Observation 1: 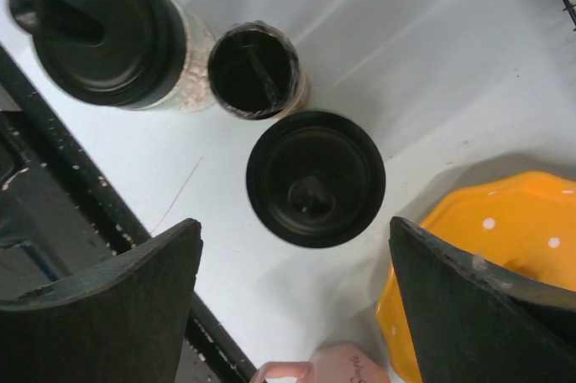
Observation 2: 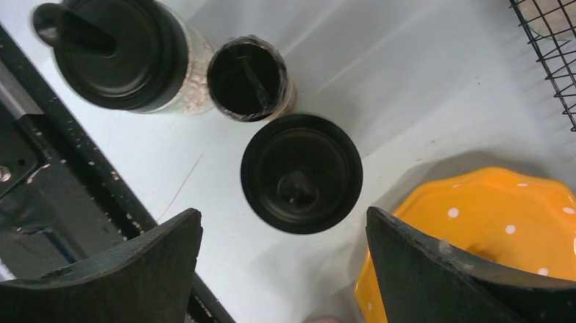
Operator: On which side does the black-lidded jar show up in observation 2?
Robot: left
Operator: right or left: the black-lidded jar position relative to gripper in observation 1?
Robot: left
